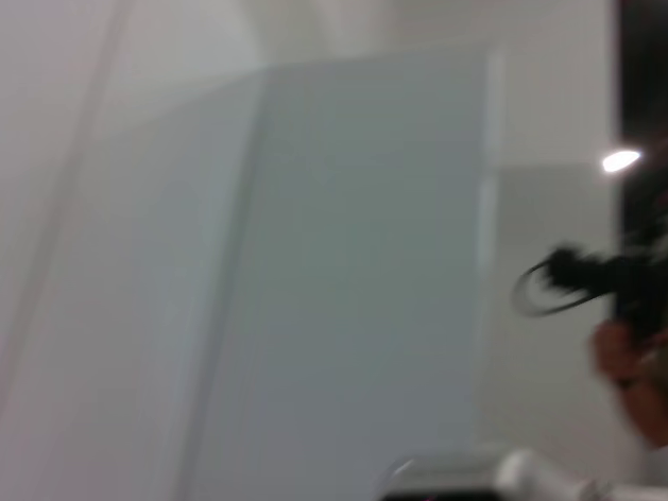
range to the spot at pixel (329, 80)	46.2in
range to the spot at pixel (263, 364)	37.0in
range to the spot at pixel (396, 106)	43.3in
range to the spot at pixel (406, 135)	41.9in
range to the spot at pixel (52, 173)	26.3in
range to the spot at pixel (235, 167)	44.2in
